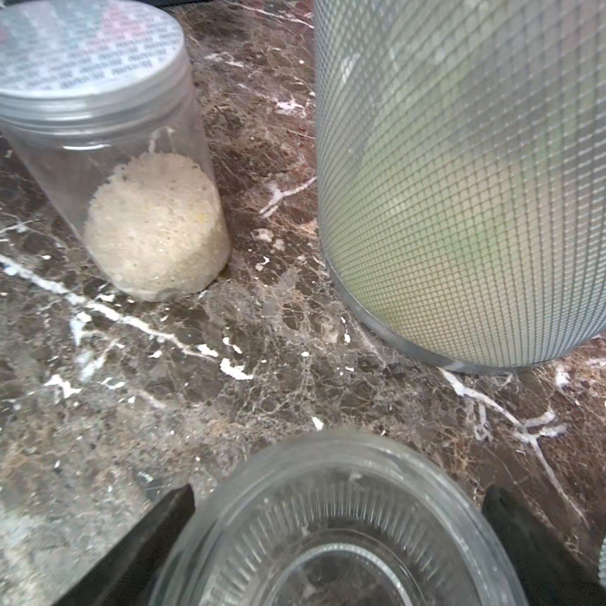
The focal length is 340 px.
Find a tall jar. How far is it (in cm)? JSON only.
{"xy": [77, 70], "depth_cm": 12.3}
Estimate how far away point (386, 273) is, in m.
0.181
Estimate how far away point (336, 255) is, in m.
0.214
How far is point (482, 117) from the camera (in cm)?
10.2
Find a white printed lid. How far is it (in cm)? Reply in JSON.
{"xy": [43, 49], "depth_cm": 12.9}
